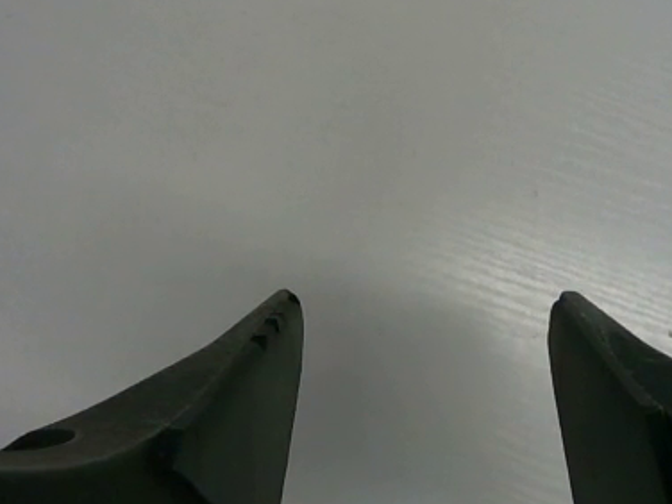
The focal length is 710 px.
The range from the camera to the point at (90, 86) is three hundred nineteen millimetres.
In the depth comparison of the point at (540, 485) and the point at (92, 86), the closer one is the point at (540, 485).
By my estimate, the point at (58, 413) is three hundred eight millimetres from the camera.
The point at (467, 127) lies at roughly two hundred ninety millimetres from the camera.
